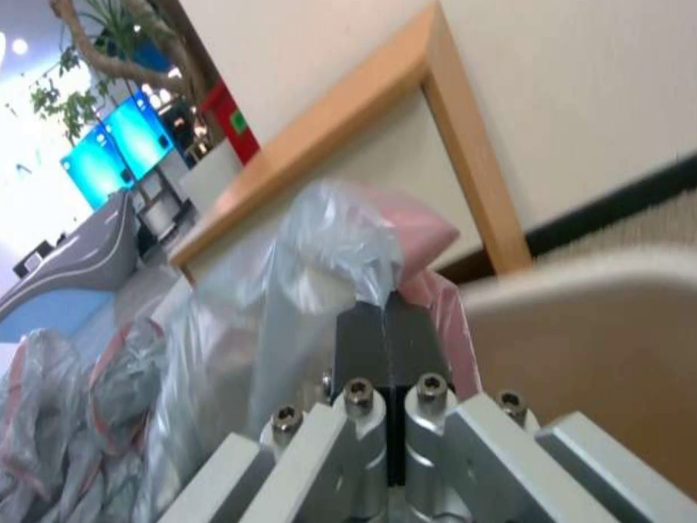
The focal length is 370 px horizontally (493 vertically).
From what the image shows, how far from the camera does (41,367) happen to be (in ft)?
3.016

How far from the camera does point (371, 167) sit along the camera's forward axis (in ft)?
1.288

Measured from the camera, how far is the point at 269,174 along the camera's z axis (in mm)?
439

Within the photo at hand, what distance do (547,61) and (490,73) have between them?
0.300 ft

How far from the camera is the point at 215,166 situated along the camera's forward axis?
1134mm

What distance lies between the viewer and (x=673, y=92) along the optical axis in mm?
596

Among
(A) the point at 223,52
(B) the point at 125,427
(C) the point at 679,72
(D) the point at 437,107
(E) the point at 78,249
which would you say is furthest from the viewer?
(E) the point at 78,249

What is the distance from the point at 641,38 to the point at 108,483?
1207mm

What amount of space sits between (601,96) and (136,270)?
6707mm

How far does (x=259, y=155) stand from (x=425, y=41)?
0.409m

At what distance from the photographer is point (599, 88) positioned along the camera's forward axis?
616mm

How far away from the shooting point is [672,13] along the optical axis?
0.555 meters

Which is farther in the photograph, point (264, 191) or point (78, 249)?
point (78, 249)

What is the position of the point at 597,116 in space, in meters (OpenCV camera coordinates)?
(0.430, -0.188, 0.634)

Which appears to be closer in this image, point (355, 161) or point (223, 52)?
point (355, 161)

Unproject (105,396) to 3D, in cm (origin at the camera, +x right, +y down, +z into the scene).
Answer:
(-56.7, 23.5, 86.1)

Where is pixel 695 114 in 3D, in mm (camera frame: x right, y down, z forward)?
(569, -182, 602)

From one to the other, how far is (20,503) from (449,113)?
1061mm

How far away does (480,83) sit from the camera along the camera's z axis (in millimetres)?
654

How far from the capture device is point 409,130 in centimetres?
36.6

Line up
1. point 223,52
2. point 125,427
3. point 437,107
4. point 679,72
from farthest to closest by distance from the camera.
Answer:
1. point 125,427
2. point 223,52
3. point 679,72
4. point 437,107

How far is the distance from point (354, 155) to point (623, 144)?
544 millimetres

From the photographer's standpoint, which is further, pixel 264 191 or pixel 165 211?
pixel 165 211
